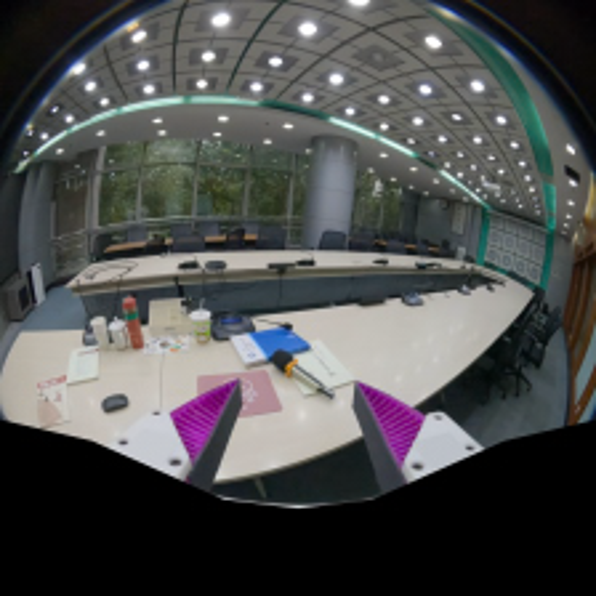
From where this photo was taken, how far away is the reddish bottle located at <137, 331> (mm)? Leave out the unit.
801
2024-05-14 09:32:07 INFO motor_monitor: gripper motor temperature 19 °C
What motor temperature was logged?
The logged gripper motor temperature was 19 °C.
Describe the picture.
A wide fisheye view shows a conference room with long pale tables, scattered items such as a computer mouse, a red bottle and a microphone, and two gripper fingers in the foreground.
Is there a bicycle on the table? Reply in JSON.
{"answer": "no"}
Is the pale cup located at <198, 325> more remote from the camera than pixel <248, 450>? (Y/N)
Y.
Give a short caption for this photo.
A gripper reaches toward a cluttered meeting-room table.
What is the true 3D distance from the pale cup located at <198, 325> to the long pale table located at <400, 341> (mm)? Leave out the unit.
973
